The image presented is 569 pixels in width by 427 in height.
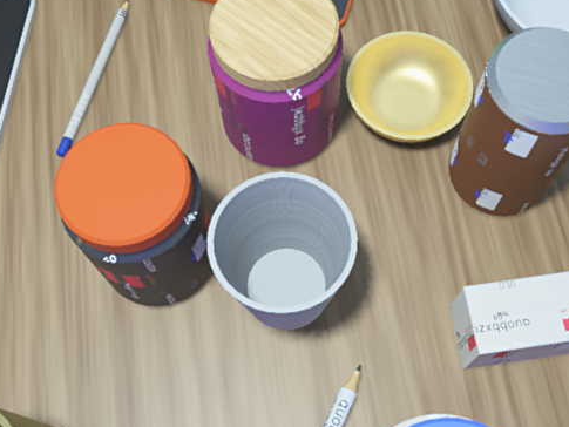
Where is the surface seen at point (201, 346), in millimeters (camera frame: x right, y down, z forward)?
(-51, 82, 455)

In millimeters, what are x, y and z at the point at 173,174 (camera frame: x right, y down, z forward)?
(-57, -20, 376)

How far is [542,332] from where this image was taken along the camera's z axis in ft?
1.33

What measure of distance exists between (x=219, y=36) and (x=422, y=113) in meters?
0.17

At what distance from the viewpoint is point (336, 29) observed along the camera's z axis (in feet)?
1.35

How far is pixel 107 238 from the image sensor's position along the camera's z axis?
36.4 centimetres

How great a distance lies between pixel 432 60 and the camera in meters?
0.51

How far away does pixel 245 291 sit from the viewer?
455 mm

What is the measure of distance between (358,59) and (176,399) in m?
0.25

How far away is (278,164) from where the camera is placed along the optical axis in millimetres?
491

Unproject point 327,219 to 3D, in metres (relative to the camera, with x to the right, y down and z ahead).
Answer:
(0.025, 0.004, 0.417)

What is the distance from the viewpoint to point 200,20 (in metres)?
0.55

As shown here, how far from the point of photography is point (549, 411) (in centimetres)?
43.4

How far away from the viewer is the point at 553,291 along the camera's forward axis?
0.41 meters
